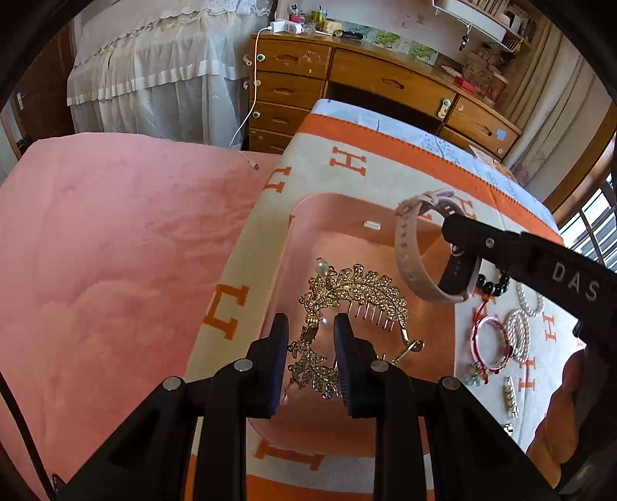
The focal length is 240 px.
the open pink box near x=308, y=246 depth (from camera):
8.0 inches
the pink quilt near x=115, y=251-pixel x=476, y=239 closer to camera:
pixel x=476, y=239
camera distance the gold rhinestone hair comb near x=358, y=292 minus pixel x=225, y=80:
-24.7 inches
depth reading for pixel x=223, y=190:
15.5 inches
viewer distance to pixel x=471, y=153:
24.5 inches
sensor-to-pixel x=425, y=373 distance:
5.8 inches
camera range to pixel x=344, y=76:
27.5 inches
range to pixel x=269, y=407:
2.5 inches
